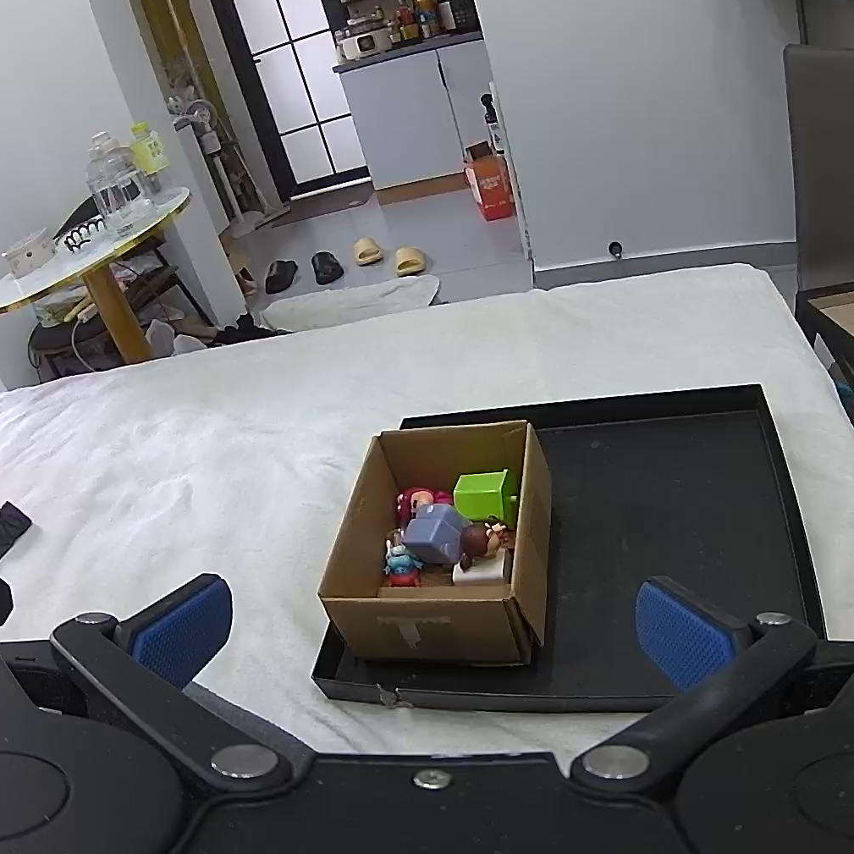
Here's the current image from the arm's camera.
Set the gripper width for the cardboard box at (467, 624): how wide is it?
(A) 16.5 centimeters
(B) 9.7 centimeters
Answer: A
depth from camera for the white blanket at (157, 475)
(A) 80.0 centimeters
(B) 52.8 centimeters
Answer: A
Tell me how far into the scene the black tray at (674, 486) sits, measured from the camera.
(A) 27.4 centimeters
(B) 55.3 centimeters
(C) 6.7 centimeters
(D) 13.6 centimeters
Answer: B
